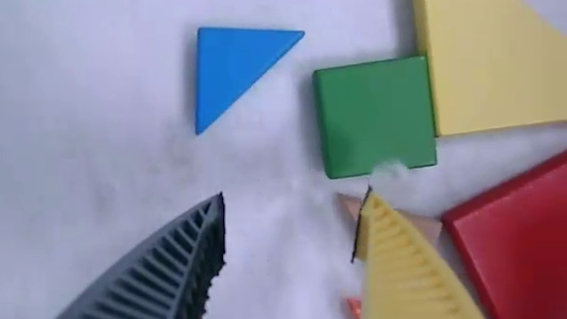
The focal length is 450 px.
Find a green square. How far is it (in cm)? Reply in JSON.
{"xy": [374, 117], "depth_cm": 14.2}
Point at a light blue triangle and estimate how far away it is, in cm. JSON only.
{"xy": [232, 67], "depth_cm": 14.2}
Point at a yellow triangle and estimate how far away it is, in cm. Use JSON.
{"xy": [488, 53], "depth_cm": 14.1}
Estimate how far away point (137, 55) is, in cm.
15.1
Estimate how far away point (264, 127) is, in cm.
15.2
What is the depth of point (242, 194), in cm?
15.3
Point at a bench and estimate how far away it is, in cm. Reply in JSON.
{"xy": [54, 42], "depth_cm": 15.2}
